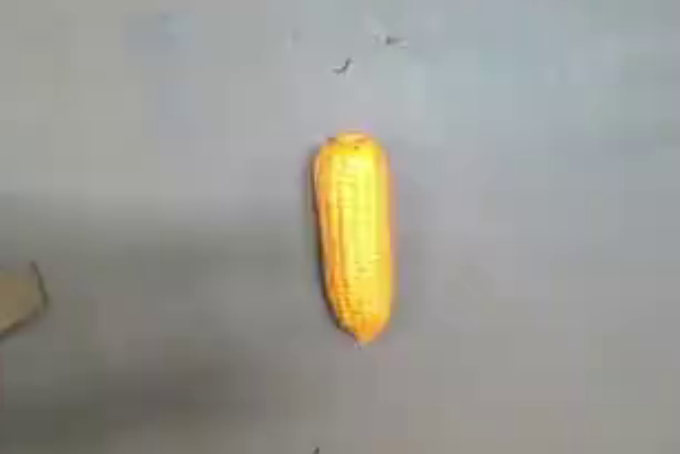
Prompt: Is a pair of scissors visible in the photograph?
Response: No, none is visible.

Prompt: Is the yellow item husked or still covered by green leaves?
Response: Husked, without leaves

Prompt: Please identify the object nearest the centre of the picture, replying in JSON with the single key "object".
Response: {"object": "ear of corn"}

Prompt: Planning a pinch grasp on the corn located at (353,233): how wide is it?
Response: 4.9 centimeters

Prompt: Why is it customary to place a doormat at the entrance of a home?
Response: A doormat allows people to wipe dirt and moisture from their footwear before entering.

